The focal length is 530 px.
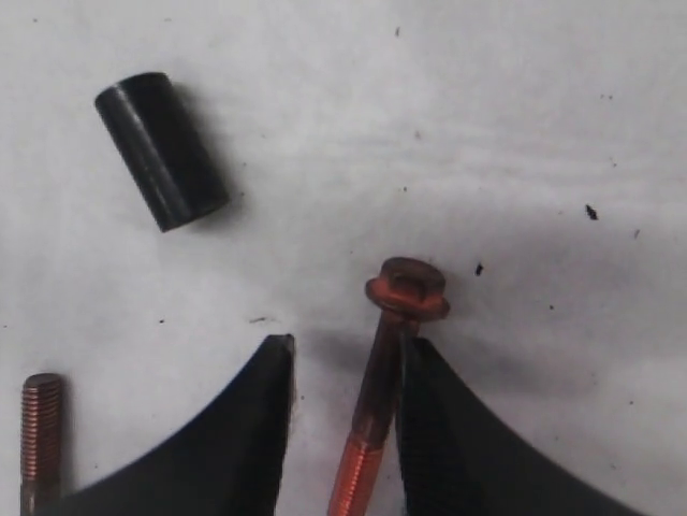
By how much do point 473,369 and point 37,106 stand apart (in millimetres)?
134

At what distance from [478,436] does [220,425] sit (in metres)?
0.040

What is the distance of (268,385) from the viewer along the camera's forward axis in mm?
95

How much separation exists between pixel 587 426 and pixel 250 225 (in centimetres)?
10.2

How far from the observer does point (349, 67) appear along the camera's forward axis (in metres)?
0.129

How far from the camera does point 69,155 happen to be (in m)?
0.141

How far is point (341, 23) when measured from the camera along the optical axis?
0.128 meters

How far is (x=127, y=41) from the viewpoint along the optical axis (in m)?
0.134

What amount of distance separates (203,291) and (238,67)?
2.34 inches

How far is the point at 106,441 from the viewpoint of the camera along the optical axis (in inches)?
6.05

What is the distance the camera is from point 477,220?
13.2 cm

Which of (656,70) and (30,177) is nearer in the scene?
(656,70)

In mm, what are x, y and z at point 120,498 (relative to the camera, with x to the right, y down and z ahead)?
(-26, 31, 62)

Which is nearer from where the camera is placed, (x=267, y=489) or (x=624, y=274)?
(x=267, y=489)

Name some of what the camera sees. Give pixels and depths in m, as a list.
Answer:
- white desk (558, 129): 0.127 m
- copper bolt (379, 398): 0.125 m
- black sleeve (162, 151): 0.124 m

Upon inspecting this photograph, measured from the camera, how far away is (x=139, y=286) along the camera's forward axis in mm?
145

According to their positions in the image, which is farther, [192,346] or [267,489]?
[192,346]

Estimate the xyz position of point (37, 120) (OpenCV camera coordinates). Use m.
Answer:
(-0.081, -0.030, 0.140)
